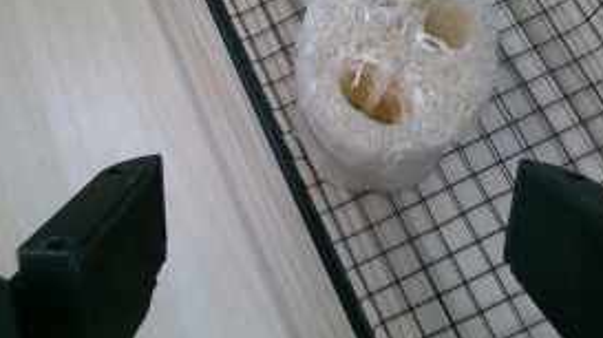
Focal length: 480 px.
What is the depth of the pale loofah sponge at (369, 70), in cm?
14.3
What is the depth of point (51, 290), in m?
0.065
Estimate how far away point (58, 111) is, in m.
0.240
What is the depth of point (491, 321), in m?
0.198
